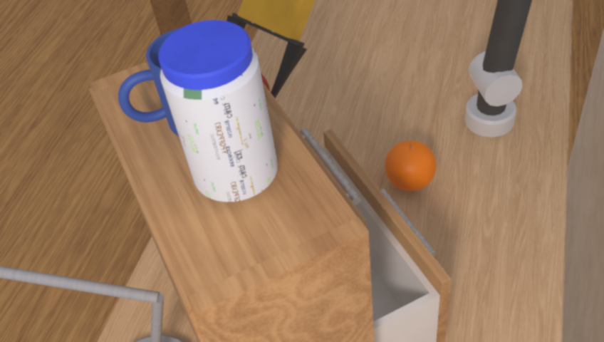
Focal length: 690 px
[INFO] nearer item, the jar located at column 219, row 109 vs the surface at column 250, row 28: jar located at column 219, row 109
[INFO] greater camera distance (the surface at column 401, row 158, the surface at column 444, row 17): surface at column 444, row 17
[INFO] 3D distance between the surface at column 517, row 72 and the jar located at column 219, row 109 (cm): 82.0
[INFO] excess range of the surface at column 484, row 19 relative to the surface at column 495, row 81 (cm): 29.5
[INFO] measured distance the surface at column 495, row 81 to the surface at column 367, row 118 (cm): 23.0
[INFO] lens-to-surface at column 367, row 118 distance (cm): 116.0
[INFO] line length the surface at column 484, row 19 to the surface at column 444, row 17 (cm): 7.6
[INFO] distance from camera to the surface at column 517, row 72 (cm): 120.1
